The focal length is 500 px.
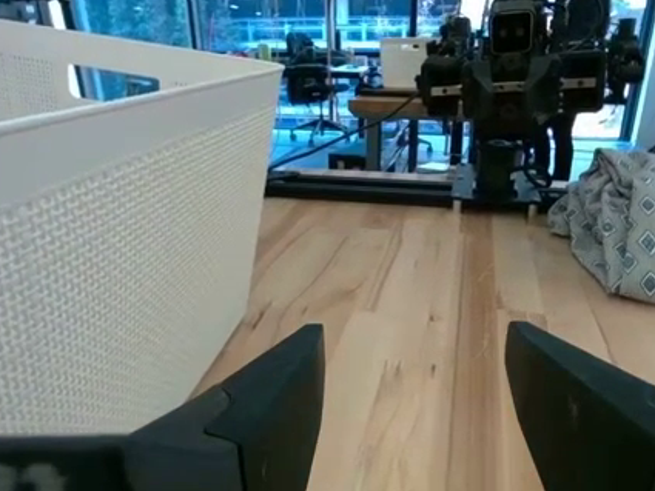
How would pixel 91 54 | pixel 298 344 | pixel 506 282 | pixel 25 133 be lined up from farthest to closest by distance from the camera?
pixel 506 282, pixel 91 54, pixel 25 133, pixel 298 344

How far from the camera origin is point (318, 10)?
15.954 feet

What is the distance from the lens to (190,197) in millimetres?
279

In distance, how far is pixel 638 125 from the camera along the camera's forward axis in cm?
472.6

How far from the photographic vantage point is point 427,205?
2.457 ft

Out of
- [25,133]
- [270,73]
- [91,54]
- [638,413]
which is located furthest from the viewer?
[91,54]

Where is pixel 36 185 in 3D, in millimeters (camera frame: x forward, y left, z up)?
(163, 90, 18)

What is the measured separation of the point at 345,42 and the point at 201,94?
500.4cm

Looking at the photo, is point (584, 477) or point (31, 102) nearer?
point (584, 477)

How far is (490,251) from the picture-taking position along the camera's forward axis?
584mm

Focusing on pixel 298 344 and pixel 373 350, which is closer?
pixel 298 344

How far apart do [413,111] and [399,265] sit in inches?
60.59

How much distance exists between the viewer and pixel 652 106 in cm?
463.0

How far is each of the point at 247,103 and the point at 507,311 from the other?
11.60 inches

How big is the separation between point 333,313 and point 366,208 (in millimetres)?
312

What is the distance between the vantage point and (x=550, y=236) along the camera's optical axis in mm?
617

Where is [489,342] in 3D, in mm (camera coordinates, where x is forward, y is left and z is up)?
(408, -137, -82)

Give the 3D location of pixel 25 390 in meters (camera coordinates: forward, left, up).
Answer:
(0.179, 0.103, -0.050)

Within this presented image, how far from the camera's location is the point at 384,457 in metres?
0.300

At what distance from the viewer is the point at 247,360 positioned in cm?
40.2

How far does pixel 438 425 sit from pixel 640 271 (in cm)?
27.6

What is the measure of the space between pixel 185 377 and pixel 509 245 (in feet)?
1.370
